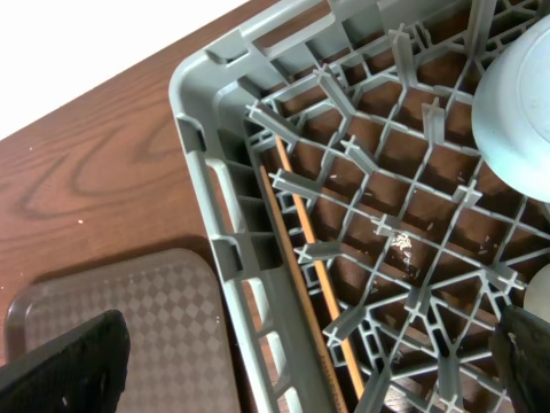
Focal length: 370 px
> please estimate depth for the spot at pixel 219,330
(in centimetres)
Approx. 36.0 cm
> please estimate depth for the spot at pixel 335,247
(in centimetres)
Approx. 29.2 cm
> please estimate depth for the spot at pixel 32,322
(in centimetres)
Approx. 46.6 cm
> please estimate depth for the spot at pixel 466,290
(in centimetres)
Approx. 26.6 cm
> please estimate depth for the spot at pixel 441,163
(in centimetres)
Approx. 28.5 cm
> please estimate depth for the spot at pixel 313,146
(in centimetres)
Approx. 33.3 cm
